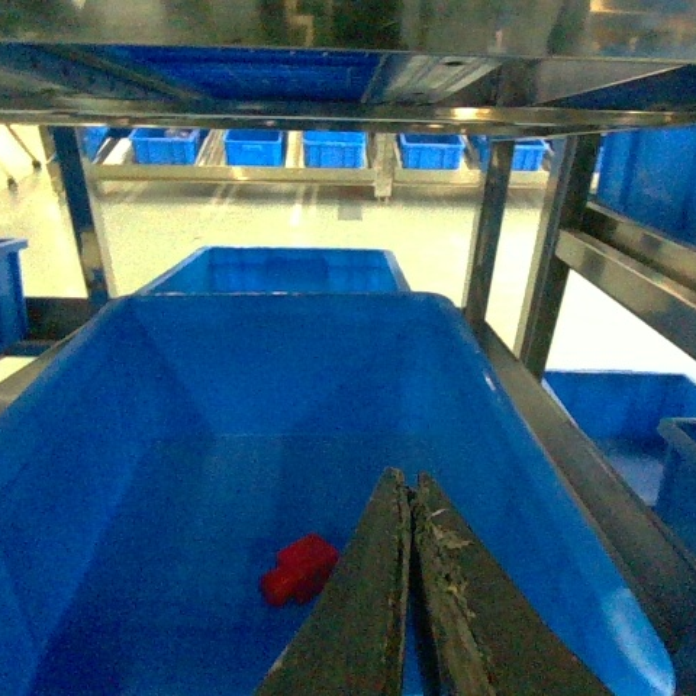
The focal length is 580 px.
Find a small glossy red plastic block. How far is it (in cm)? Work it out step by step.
Position in the image: (300, 567)
Opposite edges: (276, 607), (321, 537)
Span in pixels = sqrt((321 - 276)**2 + (607 - 537)**2) = 83 px
Physical span ~ 5.9 cm
Distance = focal length * physical span / span in pixels = 580 * 5.9 / 83 = 41.2 cm
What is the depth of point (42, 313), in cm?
102.3
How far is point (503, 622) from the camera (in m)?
0.068
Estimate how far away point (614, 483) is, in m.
0.543
